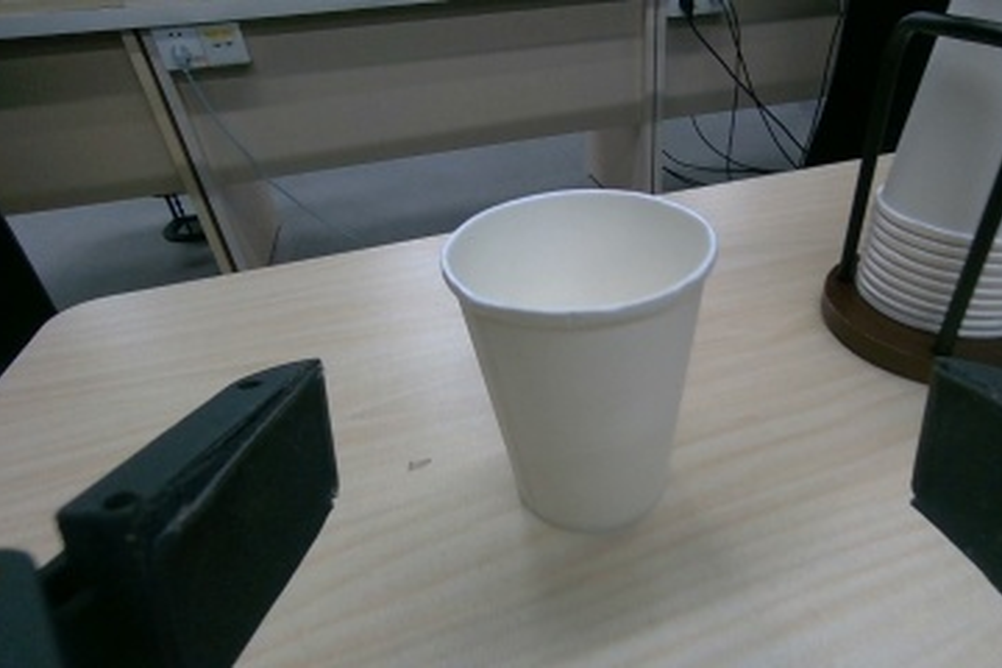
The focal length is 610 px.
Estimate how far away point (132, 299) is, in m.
0.336
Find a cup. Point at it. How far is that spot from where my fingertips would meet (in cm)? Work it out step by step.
Where the fingertips would meet: at (627, 374), depth ≈ 11.4 cm
Cup: at (577, 265), depth ≈ 20.2 cm
Ahead = object depth - fingertip depth = 20.2 - 11.4 = 8.8 cm
Right of the fingertips ≈ -0.9 cm
Down from the fingertips ≈ -3.0 cm
Total distance = sqrt(ahead^2 + right^2 + down^2) = sqrt(8.8^2 + (-0.9)^2 + (-3.0)^2) = 9.3 cm
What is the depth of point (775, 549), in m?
0.183
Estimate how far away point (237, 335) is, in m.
0.298
